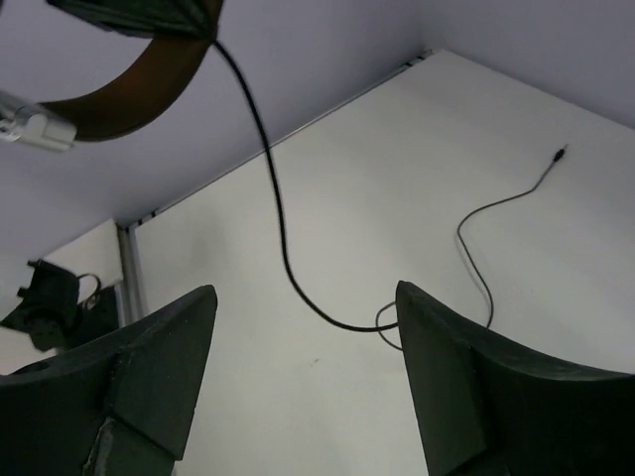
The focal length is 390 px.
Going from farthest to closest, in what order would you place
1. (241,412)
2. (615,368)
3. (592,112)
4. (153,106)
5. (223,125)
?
(223,125)
(592,112)
(241,412)
(615,368)
(153,106)

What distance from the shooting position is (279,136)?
0.814 m

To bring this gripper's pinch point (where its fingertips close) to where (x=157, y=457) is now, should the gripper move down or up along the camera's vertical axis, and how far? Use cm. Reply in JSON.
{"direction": "down", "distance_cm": 3.4}

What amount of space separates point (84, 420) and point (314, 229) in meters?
0.515

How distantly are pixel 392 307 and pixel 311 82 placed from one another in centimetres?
51.3

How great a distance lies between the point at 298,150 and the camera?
0.718 meters

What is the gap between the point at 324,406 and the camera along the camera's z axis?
0.413 m

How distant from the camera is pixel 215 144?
76.8cm

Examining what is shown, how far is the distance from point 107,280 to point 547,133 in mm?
717

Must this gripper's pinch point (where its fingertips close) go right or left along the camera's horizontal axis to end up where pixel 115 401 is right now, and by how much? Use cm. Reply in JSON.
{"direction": "left", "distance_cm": 3.5}

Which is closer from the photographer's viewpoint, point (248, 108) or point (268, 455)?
point (268, 455)

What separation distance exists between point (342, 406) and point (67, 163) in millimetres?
618

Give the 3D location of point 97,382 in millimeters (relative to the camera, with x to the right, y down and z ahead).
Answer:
(-40, 26, 70)

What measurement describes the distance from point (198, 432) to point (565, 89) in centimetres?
67.9

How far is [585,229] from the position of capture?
439 mm

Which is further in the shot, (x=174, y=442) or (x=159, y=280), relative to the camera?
(x=159, y=280)

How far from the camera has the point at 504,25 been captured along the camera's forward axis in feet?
1.994

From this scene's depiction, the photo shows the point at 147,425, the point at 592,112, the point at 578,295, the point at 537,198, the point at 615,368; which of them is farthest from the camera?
the point at 592,112

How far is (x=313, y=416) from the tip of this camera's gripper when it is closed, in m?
0.308

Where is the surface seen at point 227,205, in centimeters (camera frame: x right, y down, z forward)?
(-16.0, -6.1, 68.3)

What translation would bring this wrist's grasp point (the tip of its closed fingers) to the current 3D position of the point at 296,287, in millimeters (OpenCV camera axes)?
(-26, 42, 372)

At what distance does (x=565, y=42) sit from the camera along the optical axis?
0.531 metres

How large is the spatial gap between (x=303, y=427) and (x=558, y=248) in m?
0.342

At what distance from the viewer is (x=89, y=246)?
0.731 meters

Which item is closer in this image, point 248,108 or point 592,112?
point 592,112

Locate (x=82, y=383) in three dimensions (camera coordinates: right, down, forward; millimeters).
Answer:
(-40, 24, 66)

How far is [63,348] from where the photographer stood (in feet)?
1.653
